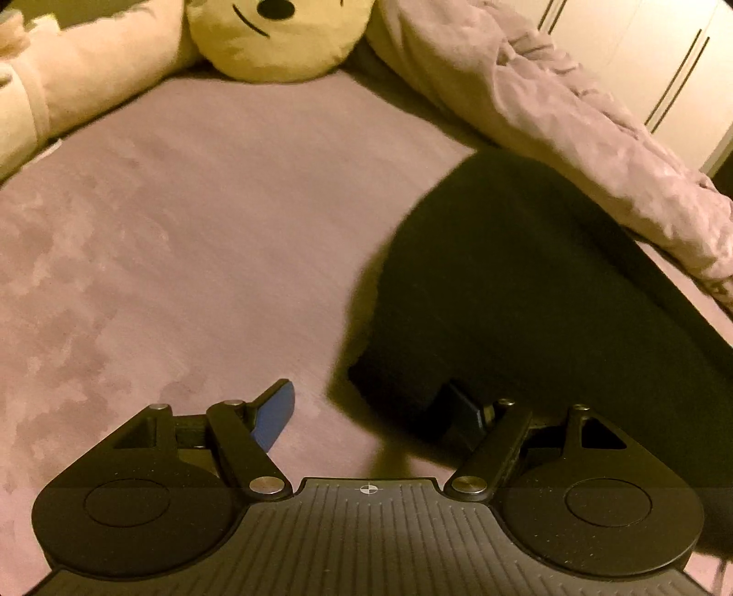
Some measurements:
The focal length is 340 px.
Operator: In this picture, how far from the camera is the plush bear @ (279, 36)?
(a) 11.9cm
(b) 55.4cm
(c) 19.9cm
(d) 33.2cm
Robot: d
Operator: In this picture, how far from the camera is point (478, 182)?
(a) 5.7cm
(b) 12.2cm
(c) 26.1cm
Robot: c
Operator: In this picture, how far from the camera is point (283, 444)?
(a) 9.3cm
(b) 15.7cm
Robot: b
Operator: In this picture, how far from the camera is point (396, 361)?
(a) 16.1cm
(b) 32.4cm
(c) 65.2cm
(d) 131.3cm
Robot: a
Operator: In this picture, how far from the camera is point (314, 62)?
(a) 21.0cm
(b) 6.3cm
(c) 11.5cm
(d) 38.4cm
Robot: d
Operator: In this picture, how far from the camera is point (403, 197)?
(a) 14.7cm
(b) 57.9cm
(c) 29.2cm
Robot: c
